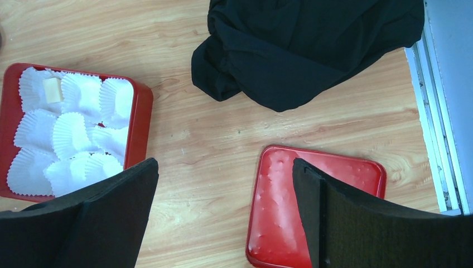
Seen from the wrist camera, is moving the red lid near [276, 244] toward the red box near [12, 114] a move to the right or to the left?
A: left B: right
A

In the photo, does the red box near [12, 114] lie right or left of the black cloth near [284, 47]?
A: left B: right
A

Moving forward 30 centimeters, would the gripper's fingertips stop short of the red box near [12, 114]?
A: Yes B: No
B

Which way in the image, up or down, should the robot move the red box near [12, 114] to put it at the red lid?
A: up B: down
B

